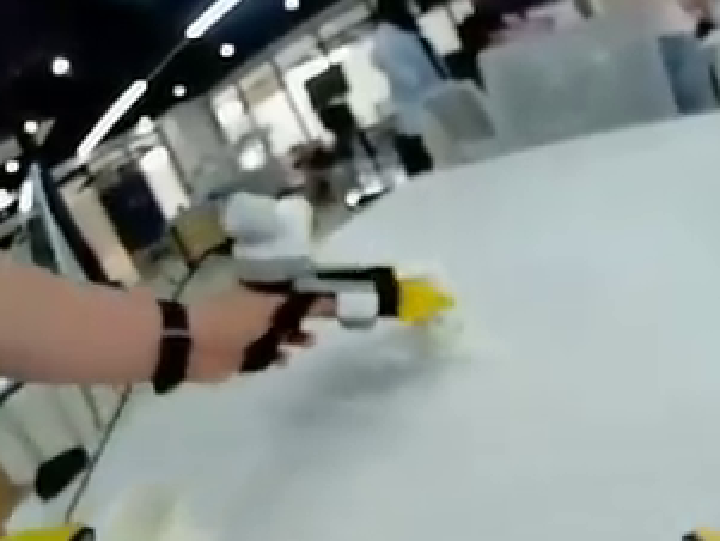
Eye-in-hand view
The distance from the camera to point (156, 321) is 14 inches.
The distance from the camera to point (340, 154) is 199 inches.
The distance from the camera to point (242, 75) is 199 inches.
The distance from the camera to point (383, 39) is 101 inches.
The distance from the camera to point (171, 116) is 196 inches.
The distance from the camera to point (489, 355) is 17 inches.
